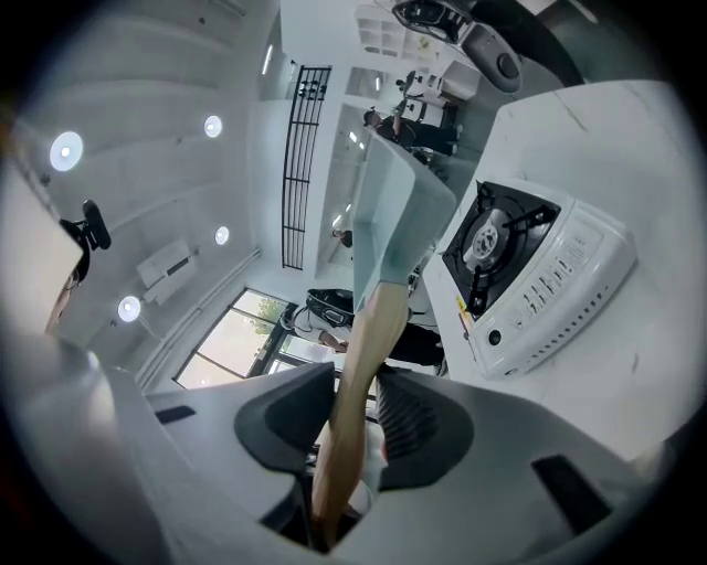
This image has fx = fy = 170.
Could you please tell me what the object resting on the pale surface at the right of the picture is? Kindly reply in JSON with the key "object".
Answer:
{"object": "portable gas stove"}
i need the depth for the handle at 359,364
Answer:
Approx. 0.3 feet
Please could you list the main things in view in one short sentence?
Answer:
In view are a gripper, a pale pan with a wooden handle, a portable gas stove, a white marbled table, people, ceiling lights and windows.
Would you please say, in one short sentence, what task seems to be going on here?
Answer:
The gripper is holding a pan by its handle, seemingly to move it to or from the stove.
